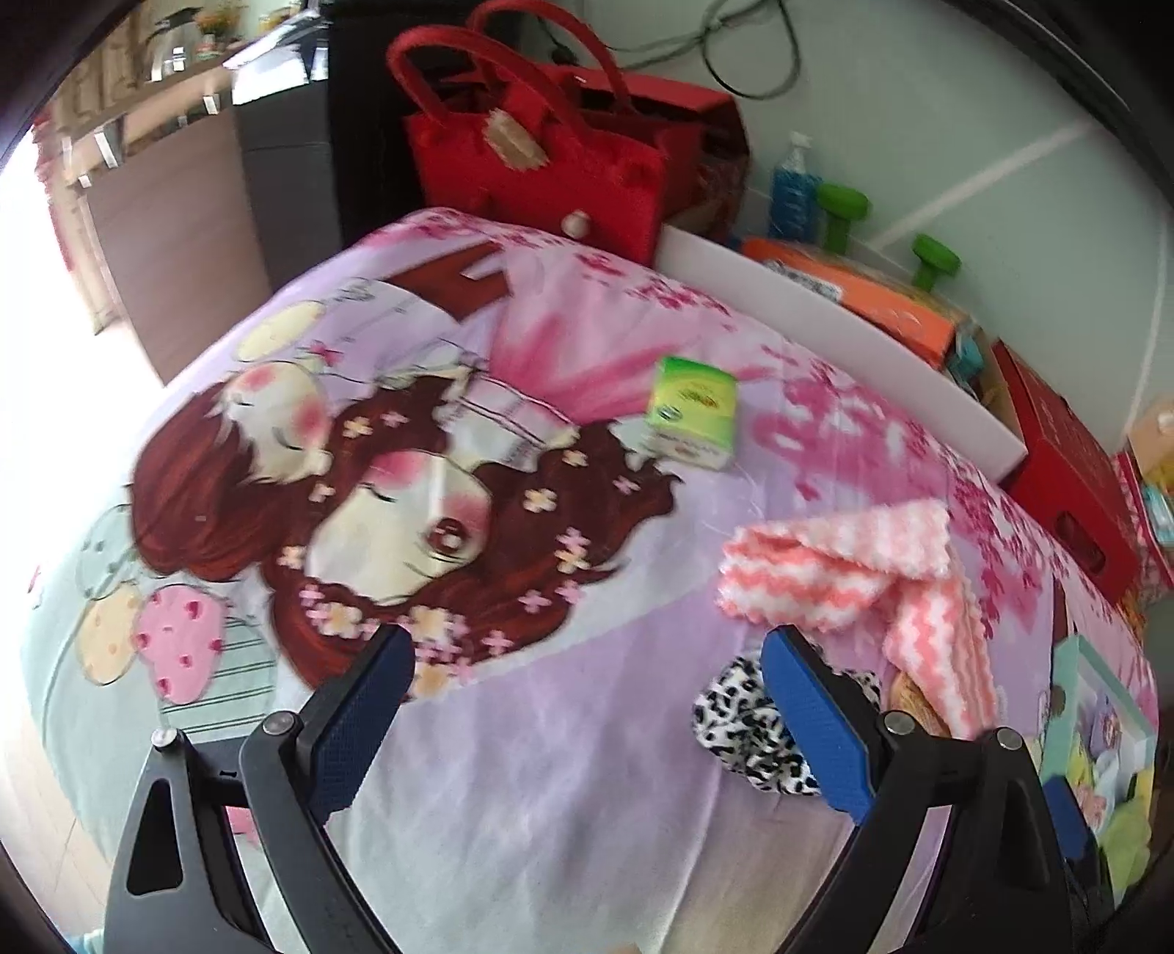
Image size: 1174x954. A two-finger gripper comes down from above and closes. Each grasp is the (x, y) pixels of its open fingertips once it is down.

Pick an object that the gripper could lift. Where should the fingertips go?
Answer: [[631, 396], [743, 432]]

